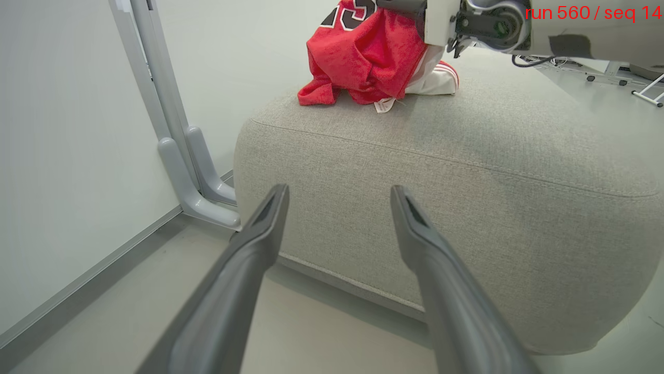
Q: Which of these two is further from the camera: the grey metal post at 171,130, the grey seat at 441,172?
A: the grey metal post
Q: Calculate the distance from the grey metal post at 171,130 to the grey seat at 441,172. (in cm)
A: 51.4 centimeters
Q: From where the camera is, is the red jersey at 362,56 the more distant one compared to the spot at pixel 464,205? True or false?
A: true
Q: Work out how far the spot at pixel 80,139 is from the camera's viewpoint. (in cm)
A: 36.5 centimeters
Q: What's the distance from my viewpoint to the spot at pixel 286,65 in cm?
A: 81.7 centimeters
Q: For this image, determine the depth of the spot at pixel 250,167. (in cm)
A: 35.8 centimeters
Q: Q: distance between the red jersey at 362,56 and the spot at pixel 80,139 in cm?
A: 42.9 centimeters
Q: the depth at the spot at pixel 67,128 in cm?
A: 34.7 centimeters
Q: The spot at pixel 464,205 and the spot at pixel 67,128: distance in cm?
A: 53.3 centimeters
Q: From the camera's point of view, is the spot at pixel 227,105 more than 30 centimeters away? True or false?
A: true
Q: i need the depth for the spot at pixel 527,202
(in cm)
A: 23.7 centimeters
